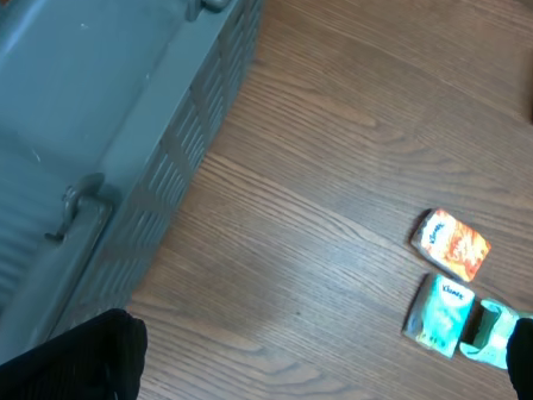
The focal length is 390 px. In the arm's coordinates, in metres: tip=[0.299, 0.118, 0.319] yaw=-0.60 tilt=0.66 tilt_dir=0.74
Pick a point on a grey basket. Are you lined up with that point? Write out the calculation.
Grey basket: at (93, 67)
Going straight down, the gripper lands at: (268, 282)
Error right in the image ~ -0.188 m
Error up in the image ~ 0.217 m
Image right, in the arm's axes = (cos(yaw), sin(yaw)) = (cos(-0.60), sin(-0.60)) = (0.825, -0.565)
Image up, in the arm's axes = (-sin(yaw), cos(yaw)) = (0.565, 0.825)
Move = error right * image right + error up * image up = -0.188 * (0.825, -0.565) + 0.217 * (0.565, 0.825) = (-0.032, 0.285) m
Goal = tip + move = (0.299, 0.118) + (-0.032, 0.285) = (0.267, 0.403) m
Distance to move = sqrt((-0.032)**2 + 0.285**2) = 0.287 m
Lined up (within 0.02 m)? 0.287 >= 0.02, so no
